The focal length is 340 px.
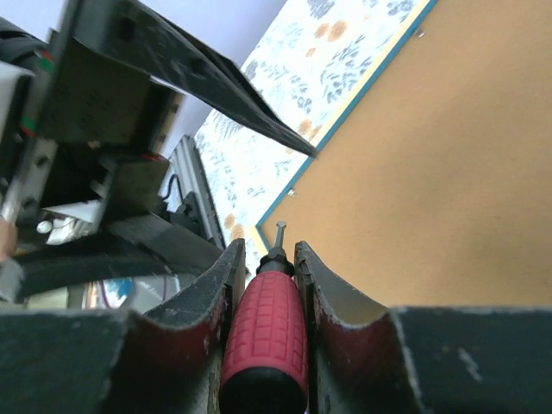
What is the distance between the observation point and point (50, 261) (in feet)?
0.477

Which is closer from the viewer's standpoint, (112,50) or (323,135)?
(112,50)

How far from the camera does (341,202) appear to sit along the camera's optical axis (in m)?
0.396

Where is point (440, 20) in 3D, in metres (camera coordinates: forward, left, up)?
(0.368, -0.182, 0.207)

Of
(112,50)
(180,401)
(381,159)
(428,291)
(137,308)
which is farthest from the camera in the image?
(137,308)

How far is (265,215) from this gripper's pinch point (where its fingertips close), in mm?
341

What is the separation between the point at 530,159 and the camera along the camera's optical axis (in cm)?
26.4

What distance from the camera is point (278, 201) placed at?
482 millimetres

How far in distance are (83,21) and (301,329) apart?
0.123m

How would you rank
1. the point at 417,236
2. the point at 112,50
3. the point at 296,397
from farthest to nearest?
1. the point at 417,236
2. the point at 112,50
3. the point at 296,397

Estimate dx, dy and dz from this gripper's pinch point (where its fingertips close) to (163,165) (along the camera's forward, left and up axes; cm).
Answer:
(6.1, 6.7, 4.4)

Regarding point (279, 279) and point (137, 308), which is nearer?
point (279, 279)

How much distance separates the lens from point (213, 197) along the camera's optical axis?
64.7cm

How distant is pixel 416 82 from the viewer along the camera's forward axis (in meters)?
0.368

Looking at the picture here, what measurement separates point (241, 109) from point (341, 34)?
1.394 feet

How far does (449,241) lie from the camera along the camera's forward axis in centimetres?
29.2

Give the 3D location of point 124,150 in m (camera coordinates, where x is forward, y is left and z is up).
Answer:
(0.192, 0.086, 0.033)

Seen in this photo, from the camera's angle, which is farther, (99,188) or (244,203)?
(244,203)

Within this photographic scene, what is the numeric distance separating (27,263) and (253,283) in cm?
9.8

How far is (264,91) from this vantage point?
62.5 centimetres

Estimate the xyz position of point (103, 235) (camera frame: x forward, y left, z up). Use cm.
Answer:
(18.1, 9.2, -1.4)

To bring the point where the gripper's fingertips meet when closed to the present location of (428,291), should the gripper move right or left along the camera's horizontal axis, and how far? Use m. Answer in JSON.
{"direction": "right", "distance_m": 0.136}

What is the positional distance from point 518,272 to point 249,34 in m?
0.689

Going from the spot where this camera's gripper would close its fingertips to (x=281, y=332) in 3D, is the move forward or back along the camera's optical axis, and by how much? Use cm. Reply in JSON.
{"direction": "back", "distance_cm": 5.7}

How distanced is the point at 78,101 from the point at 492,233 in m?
0.294

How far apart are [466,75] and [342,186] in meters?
0.166

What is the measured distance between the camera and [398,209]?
1.113 ft
